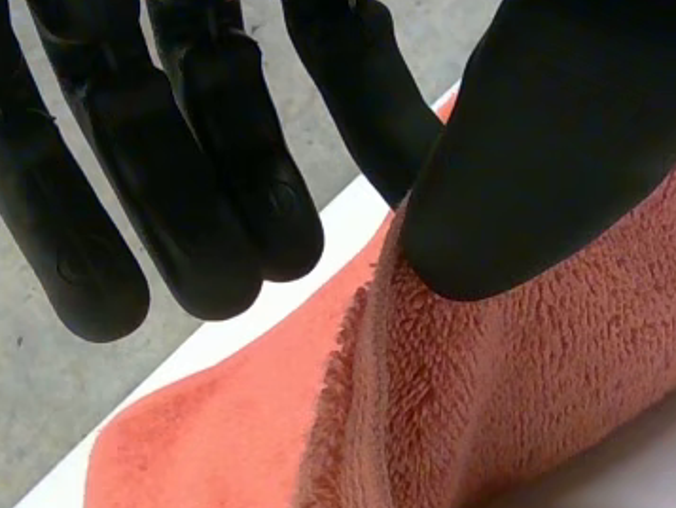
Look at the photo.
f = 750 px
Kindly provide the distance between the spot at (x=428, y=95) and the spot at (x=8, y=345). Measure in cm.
about 47.0 cm

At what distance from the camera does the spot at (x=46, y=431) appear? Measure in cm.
about 62.4 cm

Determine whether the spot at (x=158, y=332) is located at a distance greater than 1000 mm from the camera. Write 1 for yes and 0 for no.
0

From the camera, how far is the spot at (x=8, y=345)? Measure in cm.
about 61.2 cm

